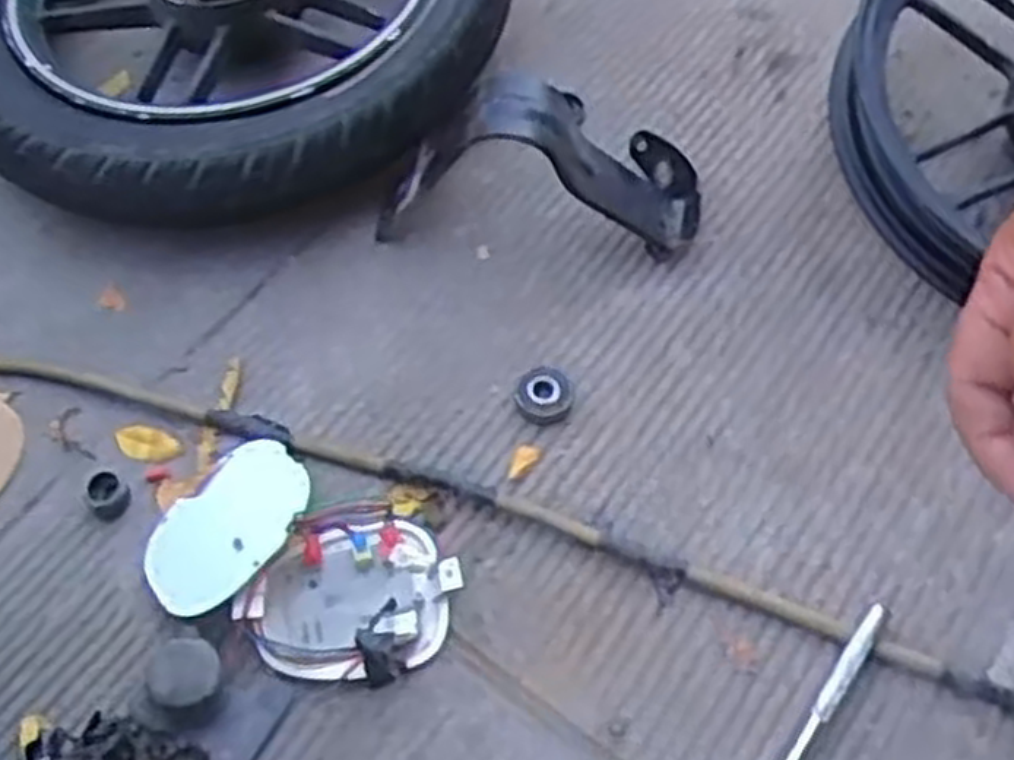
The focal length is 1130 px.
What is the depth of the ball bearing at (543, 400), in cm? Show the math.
Edge pixels: (513, 396), (573, 396)
Actual size ≈ 3.0 cm
Size in pixels = 573 - 513 = 60 px
Distance = focal length · actual size / size in pixels = 1130 · 3.0 / 60 = 56.5 cm
